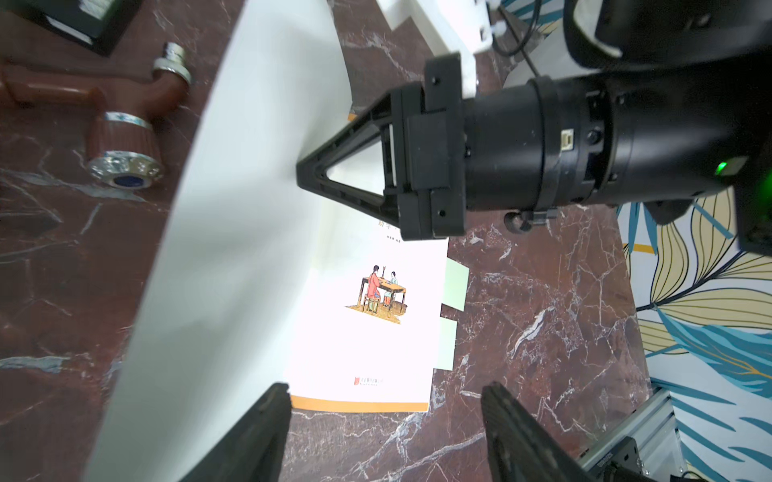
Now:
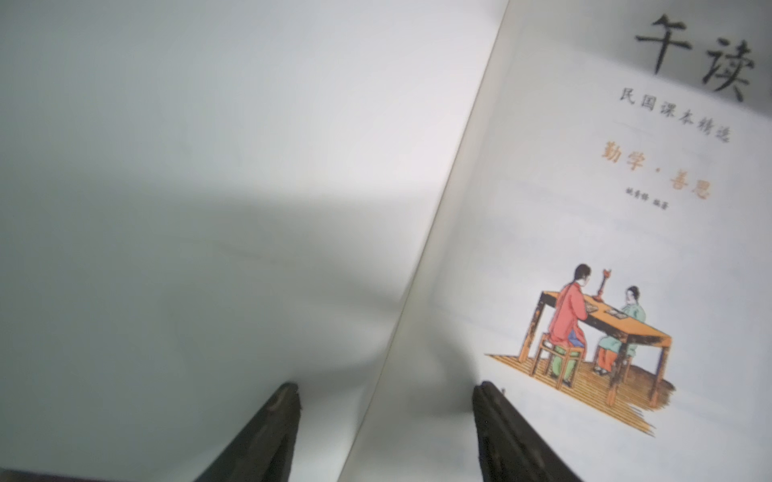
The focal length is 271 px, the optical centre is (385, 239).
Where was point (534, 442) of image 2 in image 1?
on the gripper
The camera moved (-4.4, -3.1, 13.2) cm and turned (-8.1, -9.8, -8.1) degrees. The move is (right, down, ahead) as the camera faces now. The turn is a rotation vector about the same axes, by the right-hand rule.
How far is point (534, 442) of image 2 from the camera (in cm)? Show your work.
Same point in image 1: it moves with the camera, so can't triangulate
Estimated depth ≈ 6.7 cm
